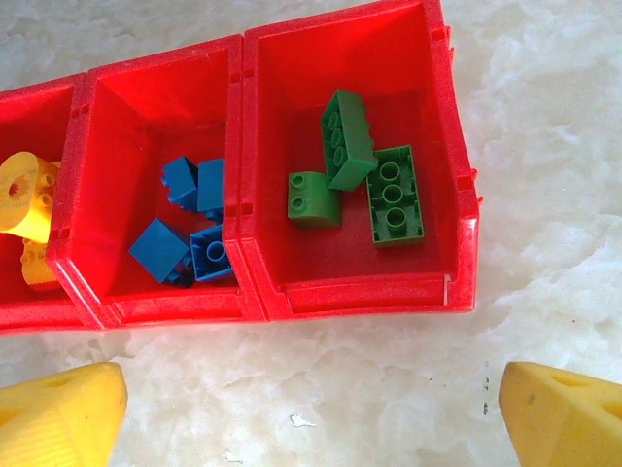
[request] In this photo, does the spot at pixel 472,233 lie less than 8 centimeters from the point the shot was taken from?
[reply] No.
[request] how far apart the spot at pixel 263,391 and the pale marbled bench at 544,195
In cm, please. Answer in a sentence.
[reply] A string stretched from the spot at pixel 263,391 to the pale marbled bench at 544,195 would measure 22.7 centimeters.
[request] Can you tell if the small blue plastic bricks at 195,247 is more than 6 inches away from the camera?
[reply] Yes.
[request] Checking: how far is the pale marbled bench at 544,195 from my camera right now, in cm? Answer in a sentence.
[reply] Seen from the camera, the pale marbled bench at 544,195 lies at a depth of 24.7 centimeters.
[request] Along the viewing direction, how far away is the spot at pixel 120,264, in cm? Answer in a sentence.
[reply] Measured from the camera, the spot at pixel 120,264 is 27.0 centimeters away.
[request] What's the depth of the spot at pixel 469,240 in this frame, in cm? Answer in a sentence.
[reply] The range from the camera to the spot at pixel 469,240 is 18.6 centimeters.
